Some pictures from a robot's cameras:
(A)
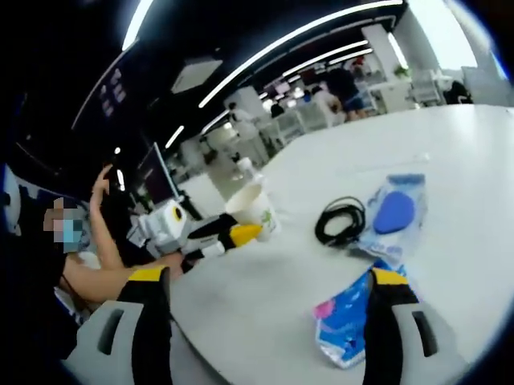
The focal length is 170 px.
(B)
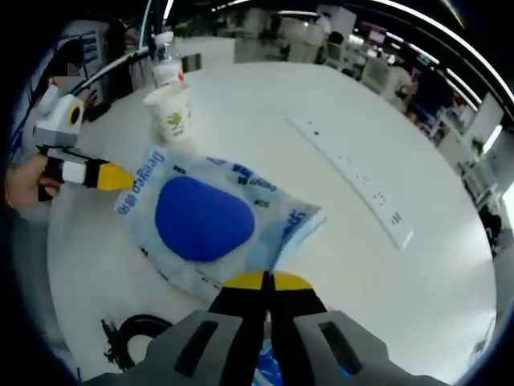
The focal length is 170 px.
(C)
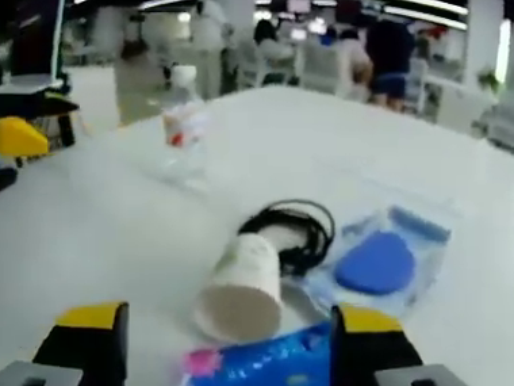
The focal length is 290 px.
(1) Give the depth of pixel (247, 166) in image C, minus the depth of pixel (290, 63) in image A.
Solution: -151.1 in
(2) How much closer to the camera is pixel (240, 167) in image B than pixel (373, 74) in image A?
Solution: 119.4 in
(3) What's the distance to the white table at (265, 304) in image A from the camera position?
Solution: 9.6 in
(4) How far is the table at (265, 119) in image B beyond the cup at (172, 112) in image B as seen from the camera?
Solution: 3.7 in
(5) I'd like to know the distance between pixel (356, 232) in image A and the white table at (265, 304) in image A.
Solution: 7.8 in
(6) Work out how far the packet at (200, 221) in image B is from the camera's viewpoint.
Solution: 6.0 in
